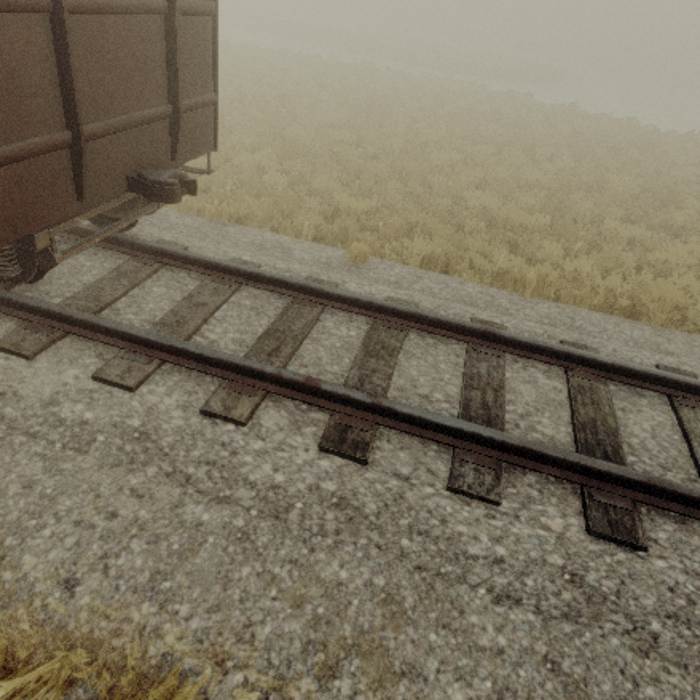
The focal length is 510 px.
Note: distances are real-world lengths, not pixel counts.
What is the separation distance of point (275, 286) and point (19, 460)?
2884 mm

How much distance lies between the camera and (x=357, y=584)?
3.36 m

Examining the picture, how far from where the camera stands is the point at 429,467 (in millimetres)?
3993

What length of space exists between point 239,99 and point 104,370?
13958 mm

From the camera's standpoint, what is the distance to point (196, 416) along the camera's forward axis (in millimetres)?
4106

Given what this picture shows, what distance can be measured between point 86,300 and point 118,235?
1.20 meters

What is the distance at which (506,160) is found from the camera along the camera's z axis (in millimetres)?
13216

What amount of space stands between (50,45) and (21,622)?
3.75 metres

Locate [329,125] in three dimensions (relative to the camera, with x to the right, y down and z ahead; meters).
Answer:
(-0.62, -6.77, 14.62)

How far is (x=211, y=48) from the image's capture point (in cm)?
544

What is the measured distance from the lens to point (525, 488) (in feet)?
13.0

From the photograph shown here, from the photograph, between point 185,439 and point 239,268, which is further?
point 239,268

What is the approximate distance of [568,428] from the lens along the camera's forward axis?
4.56m

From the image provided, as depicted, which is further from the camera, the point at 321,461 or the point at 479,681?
the point at 321,461

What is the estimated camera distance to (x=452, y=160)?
41.4 ft

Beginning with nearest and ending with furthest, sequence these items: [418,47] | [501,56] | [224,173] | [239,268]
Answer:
[239,268], [224,173], [418,47], [501,56]

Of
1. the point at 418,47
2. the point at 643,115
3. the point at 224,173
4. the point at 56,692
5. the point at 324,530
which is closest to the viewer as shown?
the point at 56,692

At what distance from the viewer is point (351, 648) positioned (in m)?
3.07

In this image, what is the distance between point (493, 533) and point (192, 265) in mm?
4219

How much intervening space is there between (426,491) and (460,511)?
26 cm

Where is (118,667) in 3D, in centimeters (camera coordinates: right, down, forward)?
(-125, 169, 295)

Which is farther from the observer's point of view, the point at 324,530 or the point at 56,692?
the point at 324,530
